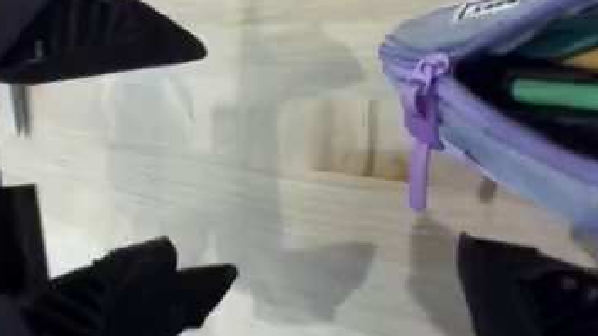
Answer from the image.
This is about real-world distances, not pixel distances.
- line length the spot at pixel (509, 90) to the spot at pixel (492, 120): 0.058 metres
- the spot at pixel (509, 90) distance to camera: 0.271 metres
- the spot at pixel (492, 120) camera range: 0.221 metres
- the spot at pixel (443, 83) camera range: 0.234 metres
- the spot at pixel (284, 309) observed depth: 0.393 metres
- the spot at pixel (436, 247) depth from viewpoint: 0.334 metres
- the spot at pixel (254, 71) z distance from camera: 0.421 metres
